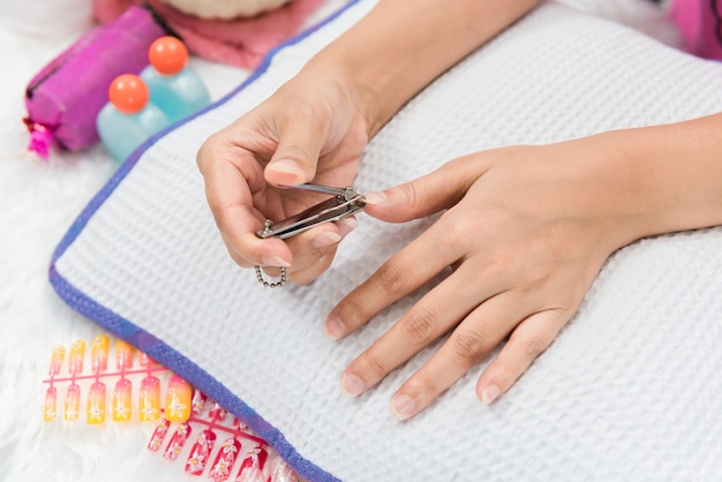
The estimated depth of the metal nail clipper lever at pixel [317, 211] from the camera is 567 mm.
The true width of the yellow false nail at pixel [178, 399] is 14 mm.
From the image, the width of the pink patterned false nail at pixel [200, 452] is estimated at 11 mm.
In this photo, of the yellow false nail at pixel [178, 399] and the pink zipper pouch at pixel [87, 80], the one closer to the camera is the yellow false nail.
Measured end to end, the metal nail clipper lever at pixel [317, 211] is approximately 53 mm.
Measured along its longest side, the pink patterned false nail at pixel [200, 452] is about 26 mm.
